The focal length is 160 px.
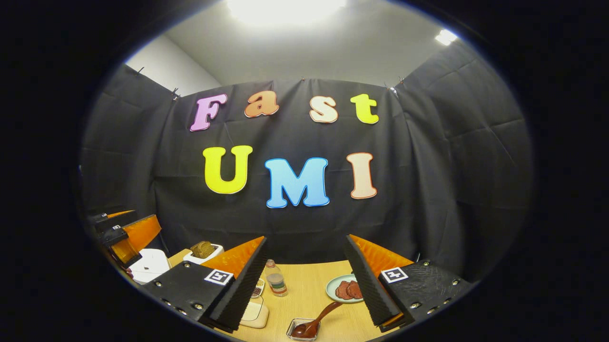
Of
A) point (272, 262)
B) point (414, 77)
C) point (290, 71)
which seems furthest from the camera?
point (290, 71)

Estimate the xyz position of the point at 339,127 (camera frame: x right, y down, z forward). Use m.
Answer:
(0.221, -0.343, 0.940)

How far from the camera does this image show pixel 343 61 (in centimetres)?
149.7

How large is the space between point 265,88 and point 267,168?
0.706 metres

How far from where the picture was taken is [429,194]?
0.700 m

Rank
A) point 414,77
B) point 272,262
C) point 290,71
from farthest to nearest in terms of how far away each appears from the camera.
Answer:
1. point 290,71
2. point 414,77
3. point 272,262

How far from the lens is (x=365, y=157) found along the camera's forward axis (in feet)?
2.945

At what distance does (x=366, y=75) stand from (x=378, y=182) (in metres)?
1.966

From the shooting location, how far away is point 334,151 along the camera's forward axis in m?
0.899

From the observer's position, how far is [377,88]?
1048mm

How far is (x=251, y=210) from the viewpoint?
803mm

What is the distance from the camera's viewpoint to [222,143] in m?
0.850

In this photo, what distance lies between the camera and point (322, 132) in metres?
0.922

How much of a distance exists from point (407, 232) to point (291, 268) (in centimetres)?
75.4

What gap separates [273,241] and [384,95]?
4.895ft

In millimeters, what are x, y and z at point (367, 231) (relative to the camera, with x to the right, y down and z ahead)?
(365, 386, 804)

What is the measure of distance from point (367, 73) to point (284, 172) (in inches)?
83.24

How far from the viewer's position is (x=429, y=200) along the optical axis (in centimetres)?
69.0

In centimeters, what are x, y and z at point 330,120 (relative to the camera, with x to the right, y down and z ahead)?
(16.1, -39.7, 94.7)

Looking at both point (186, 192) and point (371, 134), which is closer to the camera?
point (186, 192)

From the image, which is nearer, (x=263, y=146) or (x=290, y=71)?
(x=263, y=146)

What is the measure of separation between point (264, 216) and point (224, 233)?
0.296 metres

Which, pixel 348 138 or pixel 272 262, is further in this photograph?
pixel 348 138
